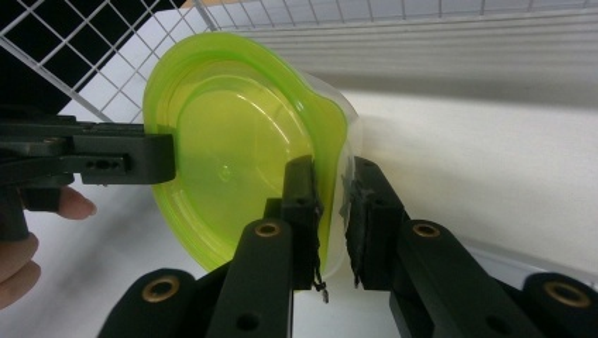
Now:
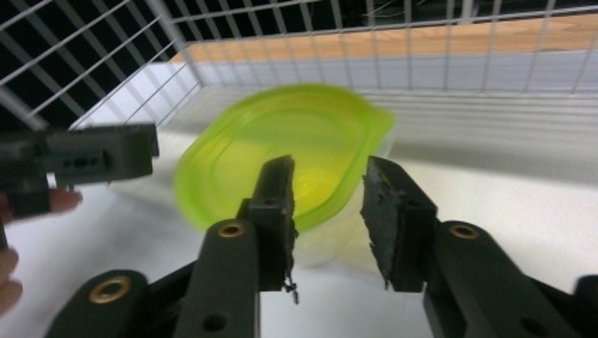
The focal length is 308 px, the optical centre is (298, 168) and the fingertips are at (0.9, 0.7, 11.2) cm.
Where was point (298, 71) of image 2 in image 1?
[313, 6]
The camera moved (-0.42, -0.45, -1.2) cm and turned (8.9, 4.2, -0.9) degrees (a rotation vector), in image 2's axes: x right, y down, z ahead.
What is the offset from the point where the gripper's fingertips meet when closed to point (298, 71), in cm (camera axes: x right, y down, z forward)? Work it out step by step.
Match in image 1: (313, 6)
Lens distortion: small
Without the rotation = (313, 6) rotated by (-8.9, -4.2, 0.9) degrees = (292, 63)
Shift in y = 63 − 71 = -8 px, too small to triangulate
Depth ≈ 31.5 cm
Right of the camera = (x − centre x) × depth ÷ focal length = (298 − 298) × 31.5 ÷ 308 = 0.0 cm
Down from the camera = (y − centre y) × depth ÷ focal length = (71 − 168) × 31.5 ÷ 308 = -9.9 cm
From the fingertips = (right, down, depth) − fingertips = (0.0, -9.9, 31.5) − (0.9, 0.7, 11.2) = (-0.9, -10.6, 20.3) cm
If I closed now, would that point be between the fingertips? no
